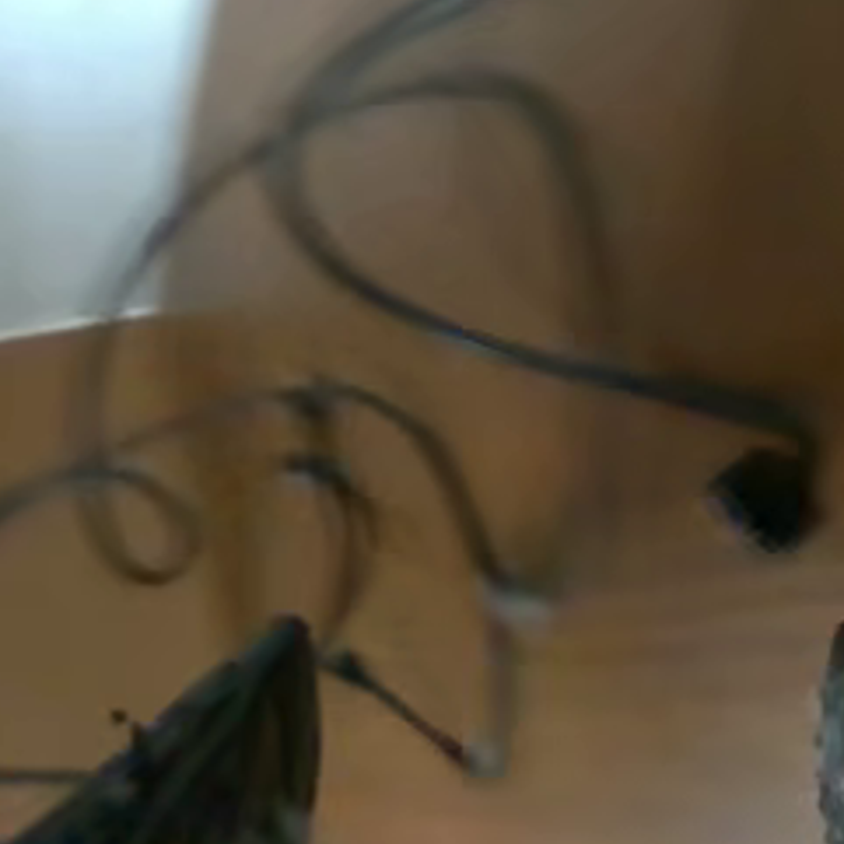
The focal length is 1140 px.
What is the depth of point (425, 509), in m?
0.474
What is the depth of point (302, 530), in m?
0.691
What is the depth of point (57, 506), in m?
1.061
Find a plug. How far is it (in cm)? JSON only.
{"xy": [768, 492], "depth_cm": 25.1}
